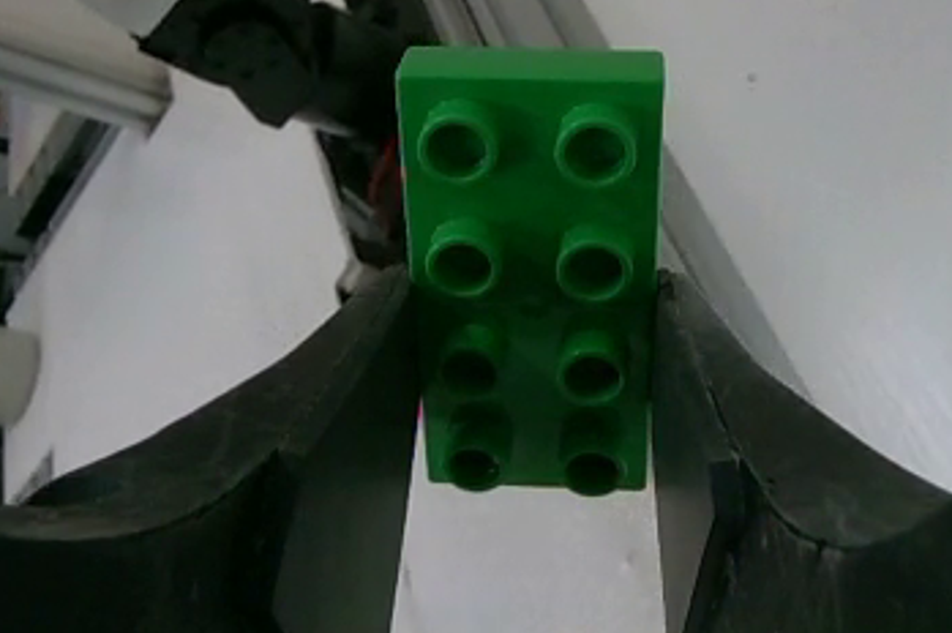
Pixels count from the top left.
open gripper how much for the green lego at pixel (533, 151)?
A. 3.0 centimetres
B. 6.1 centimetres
A
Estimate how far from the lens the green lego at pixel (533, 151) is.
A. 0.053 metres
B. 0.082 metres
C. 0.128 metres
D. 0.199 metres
C
